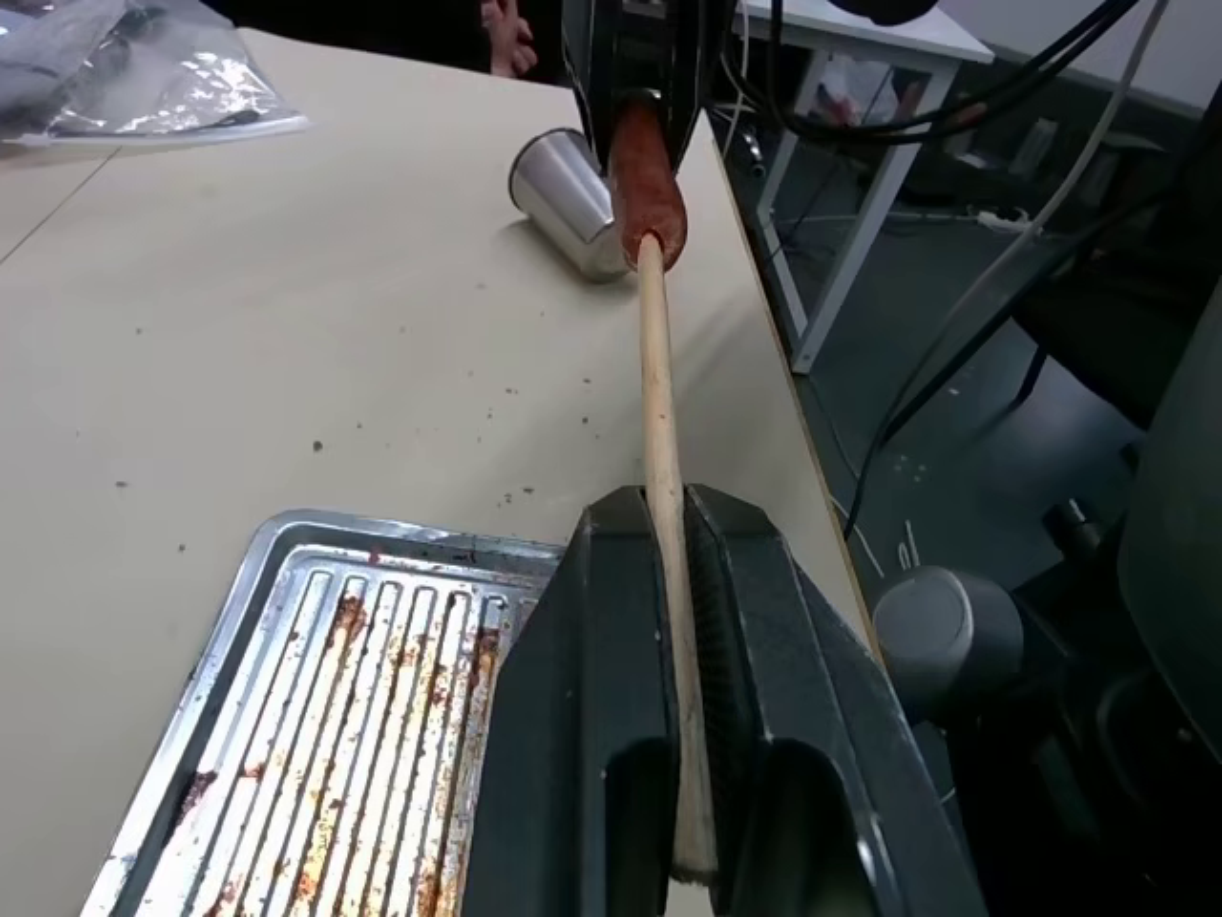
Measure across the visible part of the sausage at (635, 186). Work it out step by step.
True size ≈ 1.4 cm
Edge pixels: (612, 192), (675, 176)
Size in the image = √((675 − 612)² + (192 − 176)²) = 65 px
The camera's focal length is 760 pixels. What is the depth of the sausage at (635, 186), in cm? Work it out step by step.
Distance = focal length × true size ÷ size in the image = 760 × 1.4 ÷ 65 = 16.4 cm
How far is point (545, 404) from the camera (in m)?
0.342
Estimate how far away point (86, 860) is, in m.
0.185
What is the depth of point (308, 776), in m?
0.205
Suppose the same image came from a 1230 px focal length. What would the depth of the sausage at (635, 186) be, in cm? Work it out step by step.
Distance = focal length × true size ÷ size in the image = 1230 × 1.4 ÷ 65 = 26.5 cm
